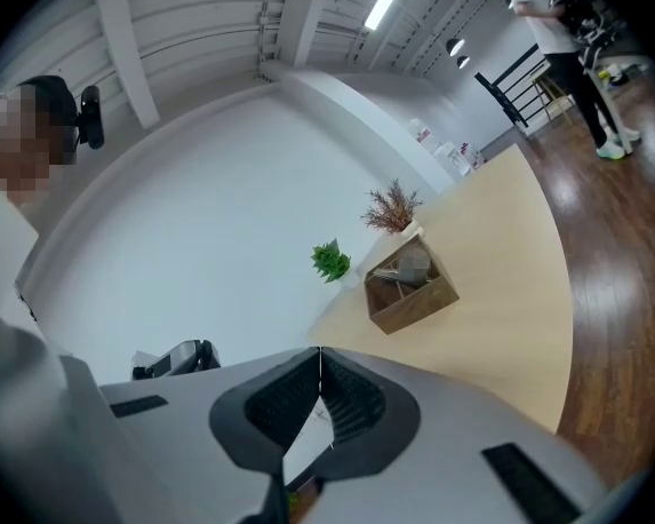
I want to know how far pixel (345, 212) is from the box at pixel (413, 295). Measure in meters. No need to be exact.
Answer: Approximately 1.03 m.
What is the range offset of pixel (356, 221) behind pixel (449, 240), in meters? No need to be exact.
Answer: 0.80 m more distance.
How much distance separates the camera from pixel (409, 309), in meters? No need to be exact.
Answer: Close to 0.36 m.
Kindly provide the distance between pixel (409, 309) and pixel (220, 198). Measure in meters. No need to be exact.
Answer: About 1.20 m, straight-line.
